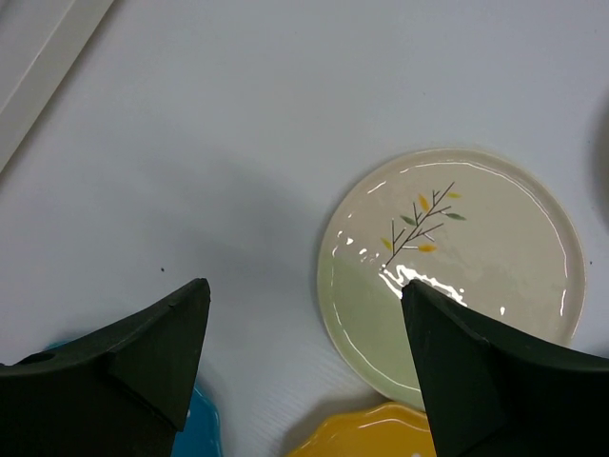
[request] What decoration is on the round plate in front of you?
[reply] It has a dark twig with small yellow and green leaves on it.
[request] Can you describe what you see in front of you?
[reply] I'm looking down at a pale surface with a shiny, round, decorated plate on it, between and beyond my two black gripper fingers. Part of a yellow object shows at the bottom, and part of a blue one shows at the lower left. A light-coloured straight edge crosses the upper left corner.
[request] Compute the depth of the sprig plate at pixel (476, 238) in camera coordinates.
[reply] 11.9 inches
